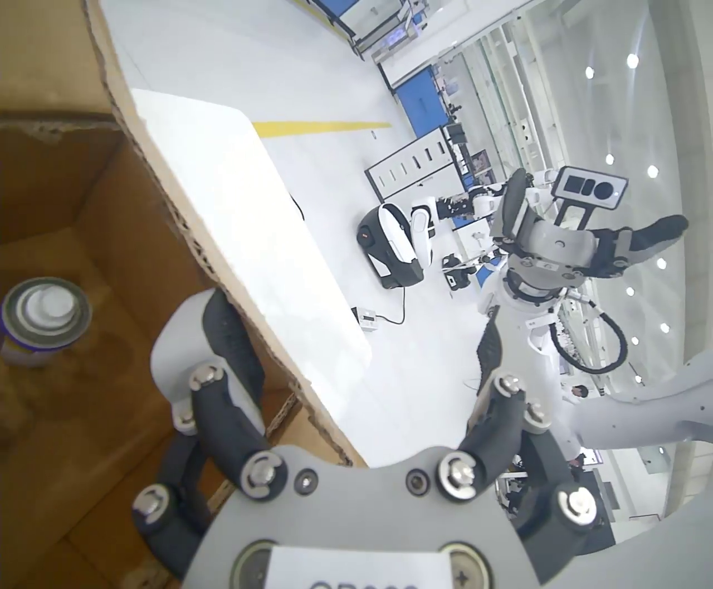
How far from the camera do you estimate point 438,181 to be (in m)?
2.528

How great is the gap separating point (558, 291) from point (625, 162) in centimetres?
665.6

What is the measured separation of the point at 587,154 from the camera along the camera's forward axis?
4.893 m

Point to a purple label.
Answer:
(31, 346)

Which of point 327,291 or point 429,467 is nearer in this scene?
point 429,467

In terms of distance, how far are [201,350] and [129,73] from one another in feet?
4.742

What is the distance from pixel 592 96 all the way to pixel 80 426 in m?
7.165

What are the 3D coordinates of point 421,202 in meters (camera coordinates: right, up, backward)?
(0.483, 0.727, -2.083)

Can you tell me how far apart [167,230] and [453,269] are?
14.830ft

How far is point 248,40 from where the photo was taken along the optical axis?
1.622 m

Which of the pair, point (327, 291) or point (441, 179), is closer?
point (327, 291)

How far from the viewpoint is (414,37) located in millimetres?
3974

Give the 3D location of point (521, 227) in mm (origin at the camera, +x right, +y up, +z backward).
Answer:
(154, 64, -250)

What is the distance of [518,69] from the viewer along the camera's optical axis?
4.681 m

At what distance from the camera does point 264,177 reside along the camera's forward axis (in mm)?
509

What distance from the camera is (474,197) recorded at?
183.5 centimetres

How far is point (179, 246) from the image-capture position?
7.53 inches

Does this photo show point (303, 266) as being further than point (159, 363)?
Yes
